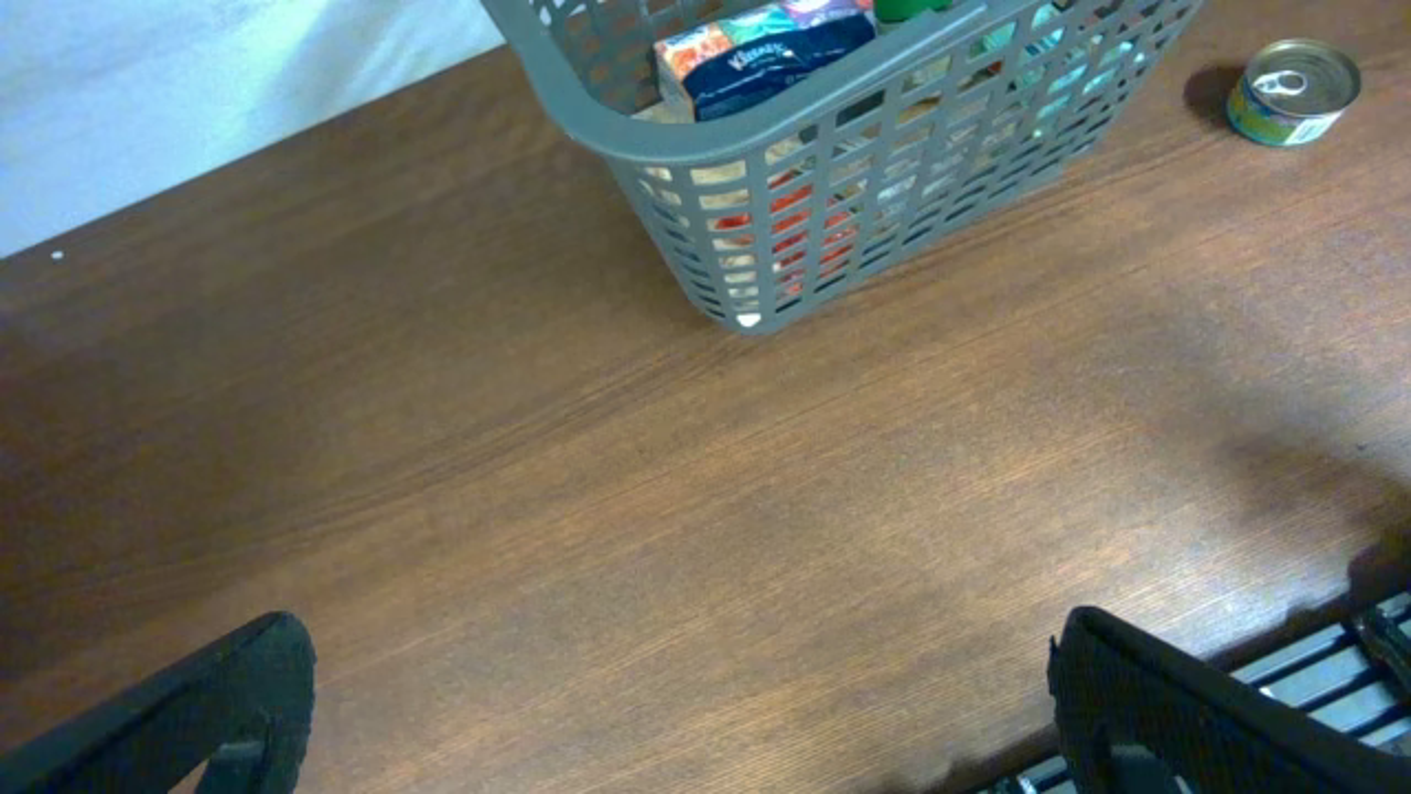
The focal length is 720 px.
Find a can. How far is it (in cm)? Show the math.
Position in the image: (1295, 91)
Endpoints: (1255, 56), (1328, 129)
Apparent size = √((1328 - 1255)² + (129 - 56)²) = 103 px
Physical size ≈ 7.7 cm
Distance = focal length × physical size / apparent size = 720 × 7.7 / 103 = 53.8 cm
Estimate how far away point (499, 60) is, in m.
0.698
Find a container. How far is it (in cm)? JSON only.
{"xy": [790, 195], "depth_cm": 38.1}
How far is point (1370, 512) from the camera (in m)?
0.453
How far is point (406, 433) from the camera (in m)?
0.562
